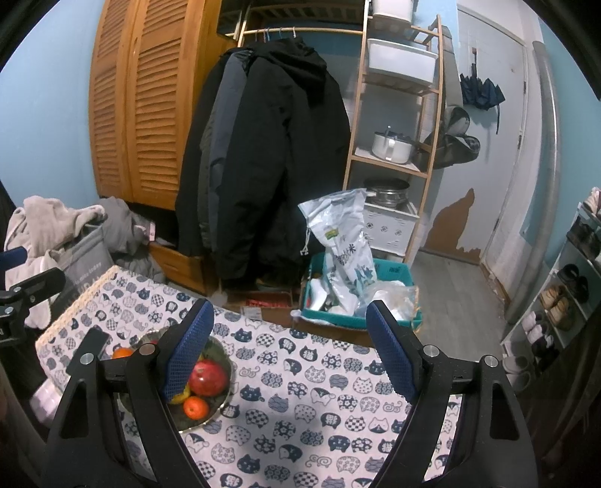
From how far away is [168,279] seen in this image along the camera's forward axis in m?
1.029

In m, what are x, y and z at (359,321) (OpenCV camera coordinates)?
(0.182, 0.208, 0.571)

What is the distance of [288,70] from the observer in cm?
53.2

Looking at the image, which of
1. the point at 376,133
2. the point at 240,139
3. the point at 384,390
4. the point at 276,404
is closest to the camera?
the point at 276,404

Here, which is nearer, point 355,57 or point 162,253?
point 355,57

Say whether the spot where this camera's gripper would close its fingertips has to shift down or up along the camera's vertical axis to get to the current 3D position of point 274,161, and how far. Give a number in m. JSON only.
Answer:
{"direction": "up", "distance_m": 0.251}

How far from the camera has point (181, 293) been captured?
546 millimetres

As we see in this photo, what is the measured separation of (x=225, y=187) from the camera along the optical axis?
591 mm

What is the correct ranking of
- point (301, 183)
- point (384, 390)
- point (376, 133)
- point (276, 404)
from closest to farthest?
point (276, 404) → point (384, 390) → point (301, 183) → point (376, 133)

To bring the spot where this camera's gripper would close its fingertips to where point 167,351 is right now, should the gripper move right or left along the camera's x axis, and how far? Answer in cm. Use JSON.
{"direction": "left", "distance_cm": 4.6}

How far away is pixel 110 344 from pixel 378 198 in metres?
0.974

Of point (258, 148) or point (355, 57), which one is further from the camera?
point (355, 57)

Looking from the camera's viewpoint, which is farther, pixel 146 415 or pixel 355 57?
pixel 355 57

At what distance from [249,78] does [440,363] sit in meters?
0.688

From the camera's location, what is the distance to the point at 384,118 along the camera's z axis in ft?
2.794

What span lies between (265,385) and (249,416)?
0.070 metres

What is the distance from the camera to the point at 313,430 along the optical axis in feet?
1.025

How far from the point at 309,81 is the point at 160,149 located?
1.875 feet

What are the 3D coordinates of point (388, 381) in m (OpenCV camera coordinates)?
(0.207, 0.294, 0.395)

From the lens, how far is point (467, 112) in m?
0.993

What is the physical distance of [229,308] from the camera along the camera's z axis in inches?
36.11

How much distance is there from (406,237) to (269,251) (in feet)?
1.586

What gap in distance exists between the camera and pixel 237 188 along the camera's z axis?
1.911 ft

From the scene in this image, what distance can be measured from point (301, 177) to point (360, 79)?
413mm

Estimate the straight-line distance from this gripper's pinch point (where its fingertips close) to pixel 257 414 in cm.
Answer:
32.5

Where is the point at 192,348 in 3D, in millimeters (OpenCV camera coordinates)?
(-41, 45, 85)

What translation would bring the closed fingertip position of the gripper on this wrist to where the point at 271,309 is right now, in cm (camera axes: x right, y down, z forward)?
(-7.1, 20.8, 70.0)
